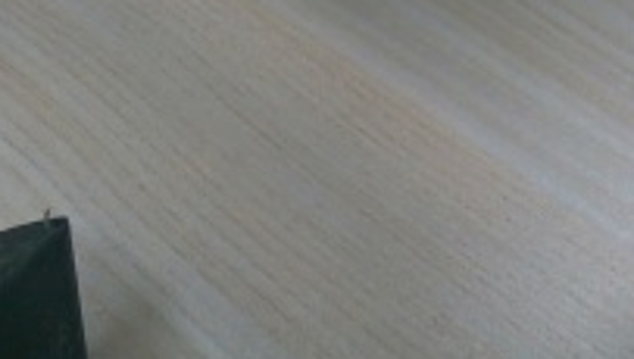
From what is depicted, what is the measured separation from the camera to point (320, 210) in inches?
4.27

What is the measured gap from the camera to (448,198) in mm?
109

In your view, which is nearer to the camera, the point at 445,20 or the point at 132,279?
the point at 132,279

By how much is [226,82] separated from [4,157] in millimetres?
39

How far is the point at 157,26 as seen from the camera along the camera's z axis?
128mm

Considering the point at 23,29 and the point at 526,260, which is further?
the point at 23,29

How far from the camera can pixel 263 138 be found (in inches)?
4.53

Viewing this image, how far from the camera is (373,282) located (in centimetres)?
10.2

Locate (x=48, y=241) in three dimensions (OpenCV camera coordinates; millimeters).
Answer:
(-29, 7, 75)

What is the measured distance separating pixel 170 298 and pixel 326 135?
0.04 meters

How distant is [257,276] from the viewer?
104 mm

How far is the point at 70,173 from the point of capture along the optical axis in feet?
0.37

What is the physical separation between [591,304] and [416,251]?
0.03 m

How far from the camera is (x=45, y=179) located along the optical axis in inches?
4.46

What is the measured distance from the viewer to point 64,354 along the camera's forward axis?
0.258 ft

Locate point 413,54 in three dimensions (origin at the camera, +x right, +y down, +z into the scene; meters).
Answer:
(0.018, -0.022, 0.122)

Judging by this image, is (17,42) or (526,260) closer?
(526,260)

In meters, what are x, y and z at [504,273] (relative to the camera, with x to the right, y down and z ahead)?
(0.029, 0.014, 0.102)

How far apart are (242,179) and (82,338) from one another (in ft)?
0.12

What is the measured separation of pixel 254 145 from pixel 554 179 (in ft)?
0.16

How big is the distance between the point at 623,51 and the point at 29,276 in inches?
4.08
